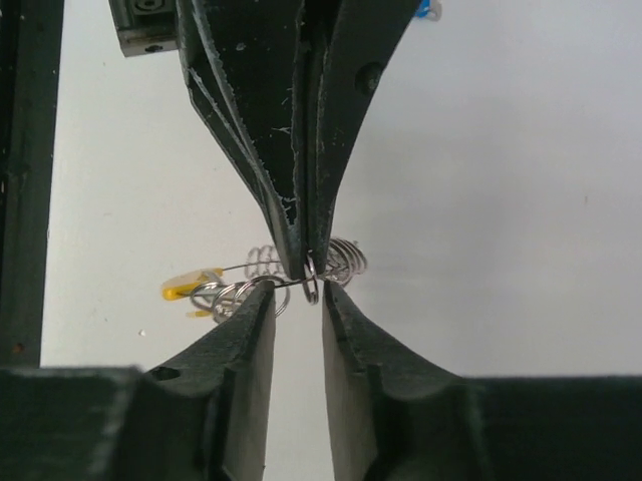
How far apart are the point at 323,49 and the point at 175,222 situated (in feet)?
0.892

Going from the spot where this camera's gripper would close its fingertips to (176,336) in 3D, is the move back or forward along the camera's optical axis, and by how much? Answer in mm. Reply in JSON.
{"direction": "forward", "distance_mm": 188}

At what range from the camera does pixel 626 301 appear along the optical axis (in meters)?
0.493

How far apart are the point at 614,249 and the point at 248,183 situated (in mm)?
486

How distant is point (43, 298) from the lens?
0.309m

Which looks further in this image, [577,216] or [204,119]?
[577,216]

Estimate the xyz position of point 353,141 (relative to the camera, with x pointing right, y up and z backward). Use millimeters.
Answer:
(9, 28, -121)

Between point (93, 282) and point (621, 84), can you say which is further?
point (621, 84)

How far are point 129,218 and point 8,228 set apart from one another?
85 mm

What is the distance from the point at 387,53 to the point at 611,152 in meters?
0.506

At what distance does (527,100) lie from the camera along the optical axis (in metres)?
0.463

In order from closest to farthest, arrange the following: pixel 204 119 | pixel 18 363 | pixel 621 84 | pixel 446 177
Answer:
pixel 204 119 < pixel 18 363 < pixel 446 177 < pixel 621 84

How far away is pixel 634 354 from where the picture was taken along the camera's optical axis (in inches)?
19.40

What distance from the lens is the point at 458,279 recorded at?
425 mm

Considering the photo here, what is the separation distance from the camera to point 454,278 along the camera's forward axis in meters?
0.423

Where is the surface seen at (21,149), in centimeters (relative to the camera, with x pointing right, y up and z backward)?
(-22.5, 6.8, -31.1)

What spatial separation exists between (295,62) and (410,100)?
34.6 centimetres

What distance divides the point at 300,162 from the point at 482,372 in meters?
0.380

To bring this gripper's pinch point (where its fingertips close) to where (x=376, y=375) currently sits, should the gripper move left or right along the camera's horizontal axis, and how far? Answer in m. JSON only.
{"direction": "right", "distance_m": 0.018}

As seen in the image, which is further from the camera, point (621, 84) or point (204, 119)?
point (621, 84)

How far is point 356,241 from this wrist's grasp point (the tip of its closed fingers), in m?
0.245

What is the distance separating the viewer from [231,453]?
0.071m

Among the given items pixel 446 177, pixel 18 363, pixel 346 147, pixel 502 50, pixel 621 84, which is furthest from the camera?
pixel 621 84

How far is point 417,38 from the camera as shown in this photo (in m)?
0.423

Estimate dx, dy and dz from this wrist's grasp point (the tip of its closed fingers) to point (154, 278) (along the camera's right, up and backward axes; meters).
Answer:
(-0.123, -0.012, -0.185)

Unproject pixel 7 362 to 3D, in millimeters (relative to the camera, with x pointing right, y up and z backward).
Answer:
(-229, -89, -302)

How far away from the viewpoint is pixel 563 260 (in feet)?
1.534
